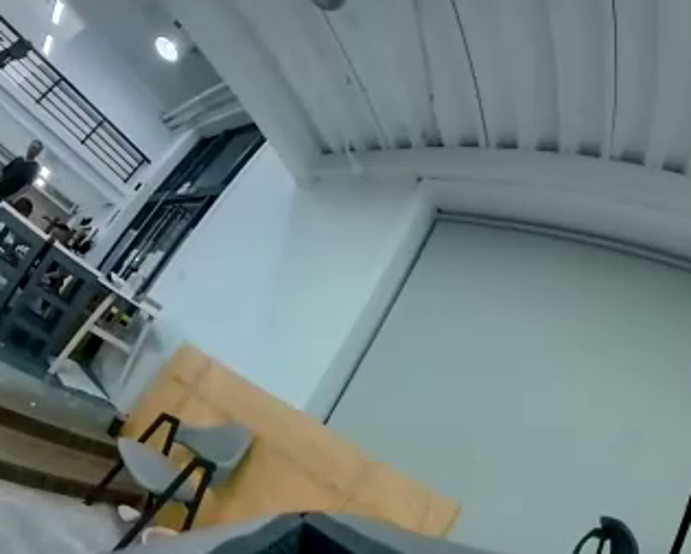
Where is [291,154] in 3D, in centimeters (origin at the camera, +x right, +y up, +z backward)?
(-34.1, 83.2, -222.5)

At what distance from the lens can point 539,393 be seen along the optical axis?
1.155 metres

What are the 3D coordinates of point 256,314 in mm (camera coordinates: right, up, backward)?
(-483, -195, -1760)

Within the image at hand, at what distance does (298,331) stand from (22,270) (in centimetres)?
157.3

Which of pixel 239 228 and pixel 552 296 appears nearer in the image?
pixel 552 296

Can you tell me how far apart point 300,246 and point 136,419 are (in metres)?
1.391

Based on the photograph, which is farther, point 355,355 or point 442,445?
point 355,355

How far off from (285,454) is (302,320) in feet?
2.160

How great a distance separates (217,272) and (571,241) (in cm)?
207.5

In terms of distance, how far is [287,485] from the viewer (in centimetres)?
106.2

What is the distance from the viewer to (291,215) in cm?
221.6

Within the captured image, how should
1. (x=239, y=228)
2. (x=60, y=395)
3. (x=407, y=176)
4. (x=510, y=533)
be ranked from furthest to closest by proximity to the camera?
(x=239, y=228) → (x=407, y=176) → (x=60, y=395) → (x=510, y=533)

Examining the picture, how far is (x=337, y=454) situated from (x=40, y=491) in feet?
3.942

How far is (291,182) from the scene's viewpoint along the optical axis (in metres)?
2.484

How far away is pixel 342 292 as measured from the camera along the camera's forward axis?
5.310ft

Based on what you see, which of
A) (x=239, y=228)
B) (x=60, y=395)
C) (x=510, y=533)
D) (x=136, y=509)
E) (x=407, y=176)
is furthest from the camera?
(x=239, y=228)

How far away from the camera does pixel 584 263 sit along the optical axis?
4.642 feet

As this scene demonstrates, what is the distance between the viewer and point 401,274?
5.637 feet

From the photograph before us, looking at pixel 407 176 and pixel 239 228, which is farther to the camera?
pixel 239 228

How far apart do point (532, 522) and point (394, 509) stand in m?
0.500

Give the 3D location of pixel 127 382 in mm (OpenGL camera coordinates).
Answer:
(-1313, -589, -1657)

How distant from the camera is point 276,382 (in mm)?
1426

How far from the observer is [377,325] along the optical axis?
160.7 centimetres
